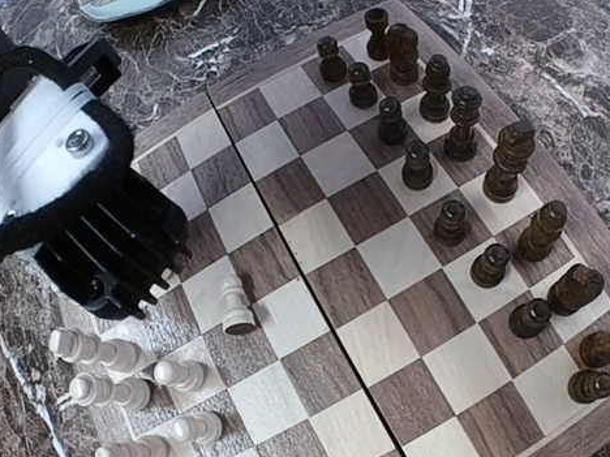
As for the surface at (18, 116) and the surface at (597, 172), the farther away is the surface at (597, 172).
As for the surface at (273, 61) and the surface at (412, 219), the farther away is the surface at (273, 61).
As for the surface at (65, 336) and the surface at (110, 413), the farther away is the surface at (110, 413).
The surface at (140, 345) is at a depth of 22.2 centimetres.
